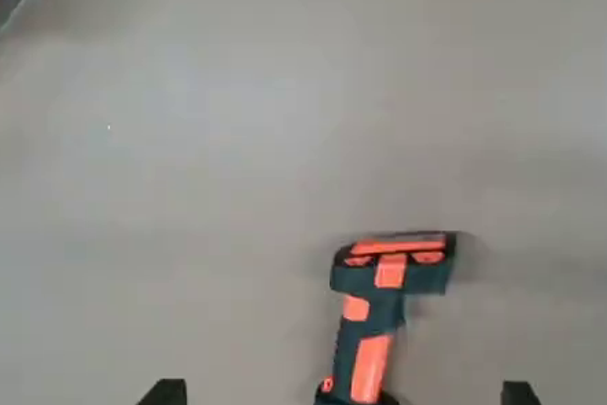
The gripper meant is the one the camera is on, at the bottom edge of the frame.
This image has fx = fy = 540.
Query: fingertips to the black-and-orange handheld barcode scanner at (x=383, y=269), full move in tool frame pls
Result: Right 10 millimeters, down 26 millimeters, forward 268 millimeters.
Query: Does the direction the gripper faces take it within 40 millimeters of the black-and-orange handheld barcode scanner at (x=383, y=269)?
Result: Yes.
